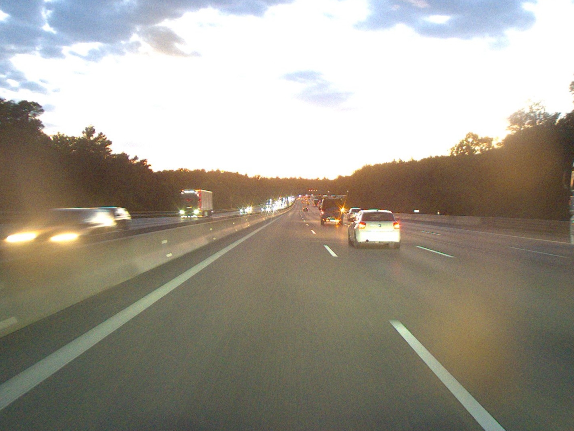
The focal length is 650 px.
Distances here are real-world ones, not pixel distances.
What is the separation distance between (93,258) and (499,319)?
22.6 ft

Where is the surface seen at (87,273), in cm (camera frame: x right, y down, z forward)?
(-338, 94, 1111)

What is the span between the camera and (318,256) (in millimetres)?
19829

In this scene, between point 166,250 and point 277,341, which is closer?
point 277,341

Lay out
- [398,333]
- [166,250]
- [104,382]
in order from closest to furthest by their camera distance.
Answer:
[104,382], [398,333], [166,250]

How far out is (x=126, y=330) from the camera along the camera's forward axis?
807 cm

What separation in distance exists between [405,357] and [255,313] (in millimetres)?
3197

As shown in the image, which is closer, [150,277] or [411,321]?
[411,321]

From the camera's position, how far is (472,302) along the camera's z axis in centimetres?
1063

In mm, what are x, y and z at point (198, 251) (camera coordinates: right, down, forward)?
(-3014, 1155, 22226)

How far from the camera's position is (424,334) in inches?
310

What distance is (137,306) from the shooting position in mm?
10040

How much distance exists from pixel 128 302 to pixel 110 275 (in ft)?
6.84

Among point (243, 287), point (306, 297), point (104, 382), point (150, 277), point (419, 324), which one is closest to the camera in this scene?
point (104, 382)

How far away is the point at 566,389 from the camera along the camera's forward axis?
18.1 feet

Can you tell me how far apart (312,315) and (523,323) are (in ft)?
9.42

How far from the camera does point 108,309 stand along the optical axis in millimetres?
9629

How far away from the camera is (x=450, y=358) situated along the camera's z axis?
6.63m

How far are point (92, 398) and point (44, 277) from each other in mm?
4433

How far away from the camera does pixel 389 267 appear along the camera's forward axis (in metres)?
16.8

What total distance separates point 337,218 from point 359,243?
3387cm

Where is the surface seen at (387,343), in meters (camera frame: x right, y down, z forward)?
(1.14, 1.38, 7.37)
